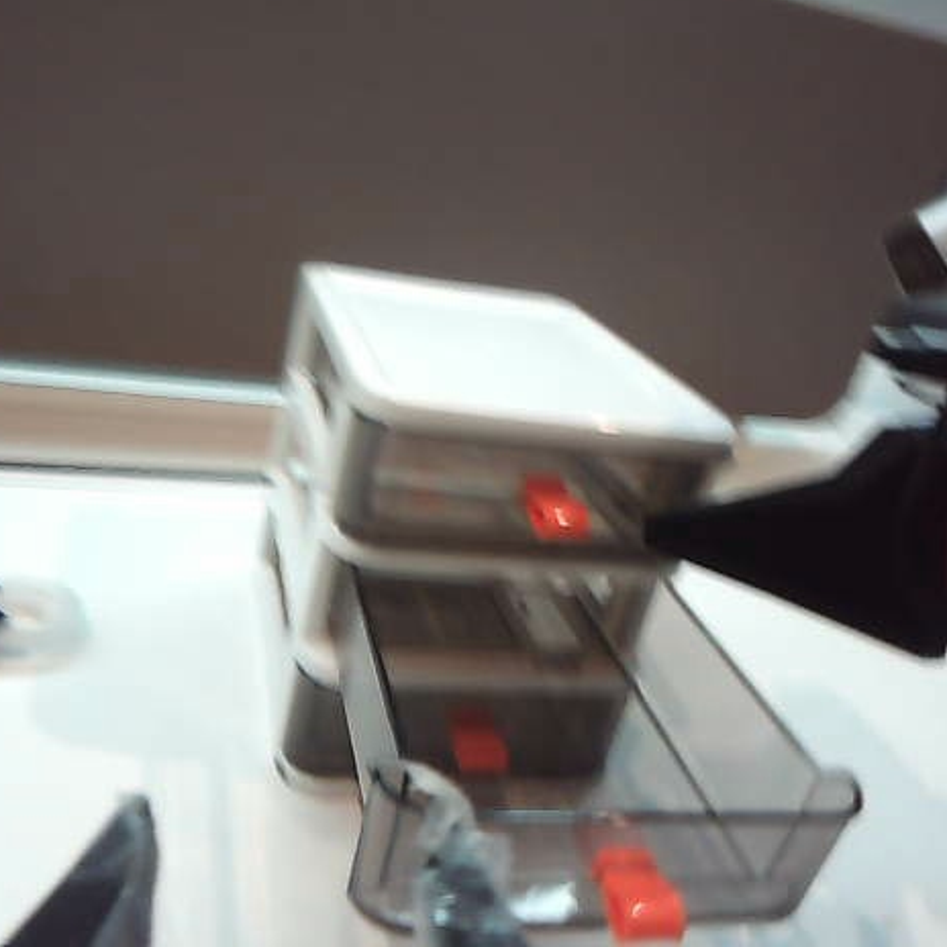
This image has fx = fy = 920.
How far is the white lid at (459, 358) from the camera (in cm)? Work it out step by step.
Physical size ≈ 14.1 cm
Edge pixels: (325, 340), (695, 392)
Size in pixels = √((695 − 325)² + (392 − 340)²) = 374 px
Distance = focal length × physical size / size in pixels = 920 × 14.1 / 374 = 34.7 cm
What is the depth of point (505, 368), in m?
0.34
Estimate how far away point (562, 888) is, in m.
0.22
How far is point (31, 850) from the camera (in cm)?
29.6
